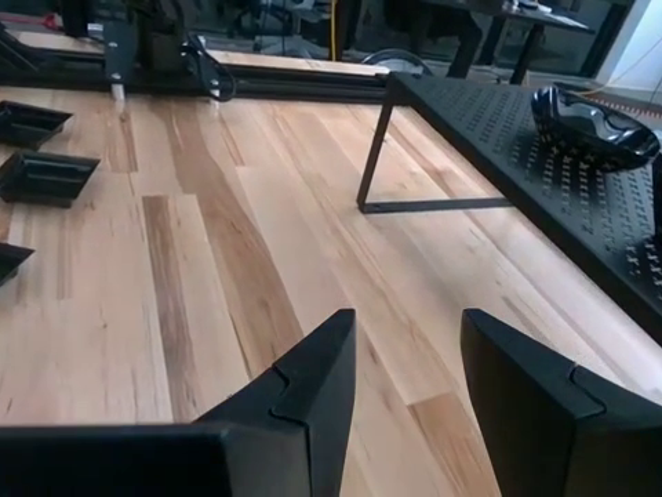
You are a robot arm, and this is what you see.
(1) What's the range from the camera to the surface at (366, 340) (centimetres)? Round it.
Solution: That's 31 centimetres.
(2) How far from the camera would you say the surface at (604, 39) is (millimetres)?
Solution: Somewhere near 3948 millimetres.
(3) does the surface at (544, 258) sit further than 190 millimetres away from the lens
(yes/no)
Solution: Yes
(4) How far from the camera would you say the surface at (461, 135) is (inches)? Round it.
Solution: It's 11 inches away.
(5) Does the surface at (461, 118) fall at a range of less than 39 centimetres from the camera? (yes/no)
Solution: Yes
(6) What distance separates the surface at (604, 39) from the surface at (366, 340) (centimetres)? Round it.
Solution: Roughly 488 centimetres.
